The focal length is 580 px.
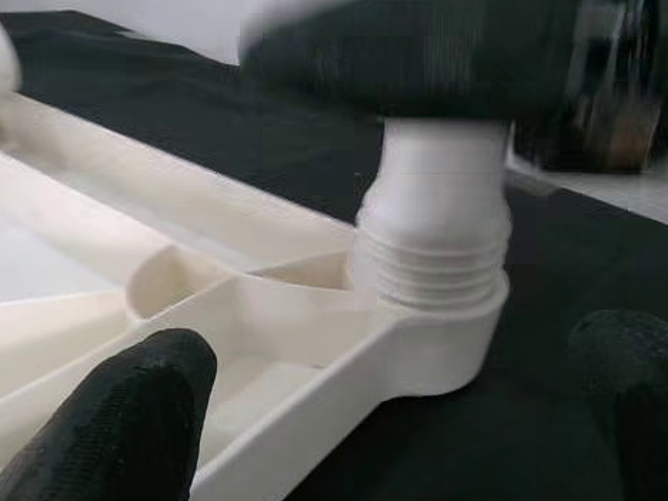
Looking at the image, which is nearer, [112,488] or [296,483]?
[112,488]

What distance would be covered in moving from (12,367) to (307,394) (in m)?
0.092

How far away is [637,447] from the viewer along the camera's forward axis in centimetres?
7.6

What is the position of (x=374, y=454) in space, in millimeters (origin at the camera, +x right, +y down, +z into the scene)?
(13, 65, 182)

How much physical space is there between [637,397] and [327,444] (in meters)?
0.114

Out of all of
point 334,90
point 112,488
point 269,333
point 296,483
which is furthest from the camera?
point 269,333

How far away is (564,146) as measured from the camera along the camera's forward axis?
13.6cm

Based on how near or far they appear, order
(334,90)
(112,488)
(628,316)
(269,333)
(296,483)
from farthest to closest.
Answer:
(269,333), (296,483), (334,90), (628,316), (112,488)

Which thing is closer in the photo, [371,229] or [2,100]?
[371,229]

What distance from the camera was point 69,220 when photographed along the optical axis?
25.6cm

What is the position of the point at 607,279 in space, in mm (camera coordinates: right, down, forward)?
(141, 15, 293)

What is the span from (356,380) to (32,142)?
26.4cm

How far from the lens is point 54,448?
0.064 m

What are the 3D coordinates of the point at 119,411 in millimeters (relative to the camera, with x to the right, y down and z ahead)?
(-26, 19, 70)

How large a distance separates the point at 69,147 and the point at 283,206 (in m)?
0.154

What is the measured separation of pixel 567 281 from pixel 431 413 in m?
0.127

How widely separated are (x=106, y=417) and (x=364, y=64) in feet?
0.281

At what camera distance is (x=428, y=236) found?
0.184 metres

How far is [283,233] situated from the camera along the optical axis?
0.252m

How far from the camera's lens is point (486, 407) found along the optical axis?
204 millimetres

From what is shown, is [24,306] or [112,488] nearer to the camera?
[112,488]

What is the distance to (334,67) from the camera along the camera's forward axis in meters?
0.124

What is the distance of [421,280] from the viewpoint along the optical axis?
0.614 feet
